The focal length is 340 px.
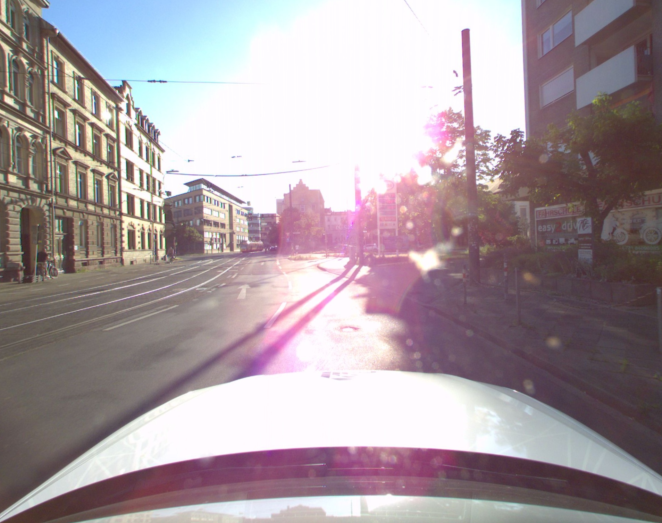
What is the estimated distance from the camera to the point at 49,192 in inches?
862

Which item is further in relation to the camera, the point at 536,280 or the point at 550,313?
the point at 536,280

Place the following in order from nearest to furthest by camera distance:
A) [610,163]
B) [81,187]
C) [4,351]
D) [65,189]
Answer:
[4,351]
[610,163]
[65,189]
[81,187]

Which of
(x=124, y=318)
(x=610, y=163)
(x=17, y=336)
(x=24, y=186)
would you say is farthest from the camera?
(x=24, y=186)

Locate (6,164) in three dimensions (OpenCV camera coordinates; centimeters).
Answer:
(-1732, -518, 1849)

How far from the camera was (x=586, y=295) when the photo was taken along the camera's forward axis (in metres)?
7.59

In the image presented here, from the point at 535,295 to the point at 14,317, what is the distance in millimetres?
13320

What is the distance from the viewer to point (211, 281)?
16.7m

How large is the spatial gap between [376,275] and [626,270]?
418 inches

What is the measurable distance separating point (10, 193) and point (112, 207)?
13.3 metres

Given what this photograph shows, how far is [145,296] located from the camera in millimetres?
12191

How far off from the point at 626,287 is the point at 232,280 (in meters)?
15.2

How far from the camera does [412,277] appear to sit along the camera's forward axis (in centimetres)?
1471

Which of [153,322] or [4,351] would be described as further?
[153,322]

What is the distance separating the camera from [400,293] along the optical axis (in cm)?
1104

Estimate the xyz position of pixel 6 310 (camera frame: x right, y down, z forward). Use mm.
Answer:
(-9708, 1413, 10624)

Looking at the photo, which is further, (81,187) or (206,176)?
(81,187)

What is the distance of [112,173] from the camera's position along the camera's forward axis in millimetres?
31392

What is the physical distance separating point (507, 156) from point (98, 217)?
100 ft

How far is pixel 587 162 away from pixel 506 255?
382cm

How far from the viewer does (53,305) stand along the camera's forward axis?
35.7 ft

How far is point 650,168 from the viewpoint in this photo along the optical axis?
855 centimetres

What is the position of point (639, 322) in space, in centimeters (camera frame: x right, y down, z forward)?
(500, 97, 531)
